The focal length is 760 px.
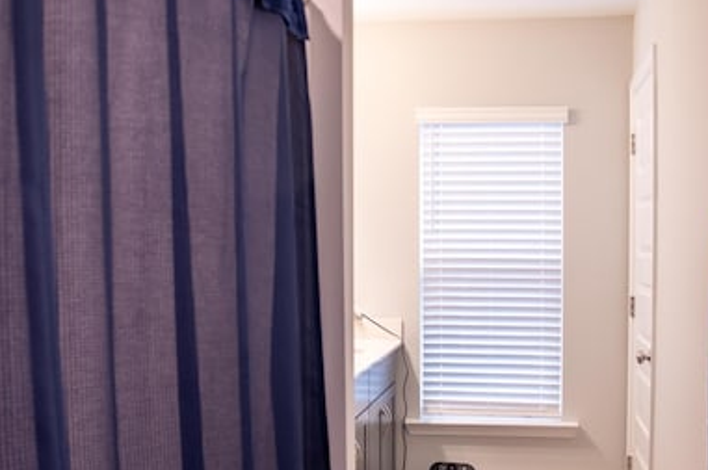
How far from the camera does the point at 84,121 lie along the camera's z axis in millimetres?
871

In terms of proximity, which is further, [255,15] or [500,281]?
[500,281]

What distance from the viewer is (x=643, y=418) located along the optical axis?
330 cm

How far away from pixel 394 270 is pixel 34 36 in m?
3.39

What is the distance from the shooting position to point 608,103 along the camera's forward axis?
3.89 m

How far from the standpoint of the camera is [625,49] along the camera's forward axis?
387 centimetres

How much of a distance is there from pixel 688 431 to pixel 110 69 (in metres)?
2.04

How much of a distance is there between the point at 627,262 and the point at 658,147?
3.36 ft

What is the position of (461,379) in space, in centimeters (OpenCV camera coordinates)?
(59, 79, 404)

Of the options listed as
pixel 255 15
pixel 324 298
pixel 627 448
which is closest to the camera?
pixel 255 15

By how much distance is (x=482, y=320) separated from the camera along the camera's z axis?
159 inches

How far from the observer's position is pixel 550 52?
395cm

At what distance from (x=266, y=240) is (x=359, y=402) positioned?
181cm

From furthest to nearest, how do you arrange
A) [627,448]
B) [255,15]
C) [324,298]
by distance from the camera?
[627,448] → [324,298] → [255,15]

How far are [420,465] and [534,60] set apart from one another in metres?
2.24

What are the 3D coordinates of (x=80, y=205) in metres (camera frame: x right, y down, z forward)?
(-0.30, -0.03, 0.86)

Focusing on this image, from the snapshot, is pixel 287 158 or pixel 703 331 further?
pixel 703 331

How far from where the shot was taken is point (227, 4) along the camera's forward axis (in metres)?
1.25

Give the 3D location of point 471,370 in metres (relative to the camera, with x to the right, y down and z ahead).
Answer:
(0.64, 0.74, 4.03)

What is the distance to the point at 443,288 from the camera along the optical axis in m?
4.06

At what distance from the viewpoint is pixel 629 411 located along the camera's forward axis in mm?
3790

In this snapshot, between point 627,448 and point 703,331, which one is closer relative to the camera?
point 703,331

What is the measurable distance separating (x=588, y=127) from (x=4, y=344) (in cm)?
362
